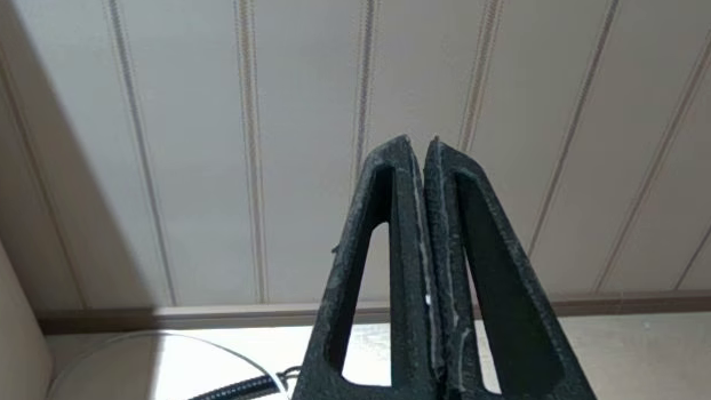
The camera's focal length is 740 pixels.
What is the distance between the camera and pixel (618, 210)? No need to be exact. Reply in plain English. The range from the camera to pixel (618, 210) is 88 centimeters.
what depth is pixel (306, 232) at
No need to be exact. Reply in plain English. Pixel (306, 232) has a depth from the camera of 93 centimeters.
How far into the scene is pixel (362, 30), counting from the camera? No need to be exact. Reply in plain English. Along the camera's viewing axis, pixel (362, 30) is 70 centimeters out.
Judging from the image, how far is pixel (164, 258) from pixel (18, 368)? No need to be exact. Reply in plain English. The segment joining pixel (164, 258) and pixel (18, 368) has a length of 22 centimeters.
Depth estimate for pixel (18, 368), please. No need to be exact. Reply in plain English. Along the camera's viewing axis, pixel (18, 368) is 90 centimeters out.
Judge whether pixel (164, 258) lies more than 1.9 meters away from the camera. no
